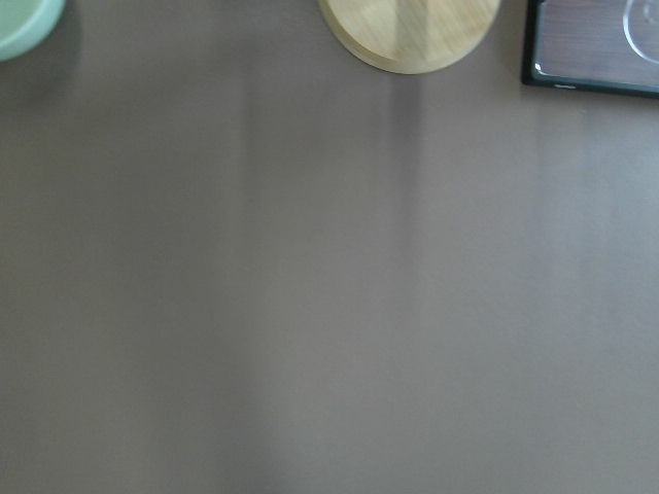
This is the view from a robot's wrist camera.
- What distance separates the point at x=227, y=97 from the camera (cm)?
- About 37.3 centimetres
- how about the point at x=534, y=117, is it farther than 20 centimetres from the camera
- Yep
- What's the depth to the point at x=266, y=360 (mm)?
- About 380 millimetres
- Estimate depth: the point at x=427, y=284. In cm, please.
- About 38.8 centimetres
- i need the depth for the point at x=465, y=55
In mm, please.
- About 386 millimetres
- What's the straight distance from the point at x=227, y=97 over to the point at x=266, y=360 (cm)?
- About 21.1 centimetres
